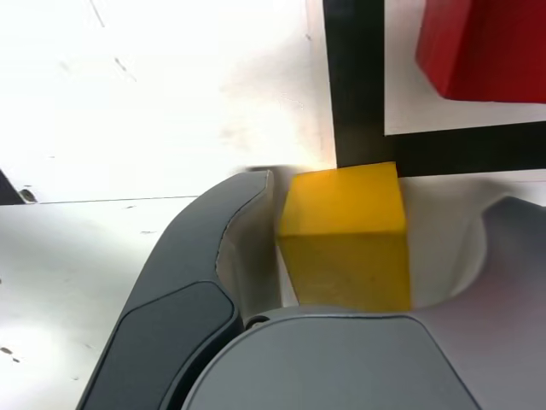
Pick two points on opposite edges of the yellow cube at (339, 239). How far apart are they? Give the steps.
Actual size ≈ 4.0 cm
Endpoints: (279, 242), (406, 236)
Apparent size = sqrt((406 - 279)^2 + (242 - 236)^2) = 127 px
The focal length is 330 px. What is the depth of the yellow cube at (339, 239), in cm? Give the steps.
Depth = focal length * actual size / apparent size = 330 * 4.0 / 127 = 10.4 cm
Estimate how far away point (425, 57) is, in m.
0.092
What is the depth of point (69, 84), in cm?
13.4
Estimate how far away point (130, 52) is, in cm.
12.2
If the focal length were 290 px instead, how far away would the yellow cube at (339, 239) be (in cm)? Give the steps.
Depth = focal length * actual size / apparent size = 290 * 4.0 / 127 = 9.1 cm
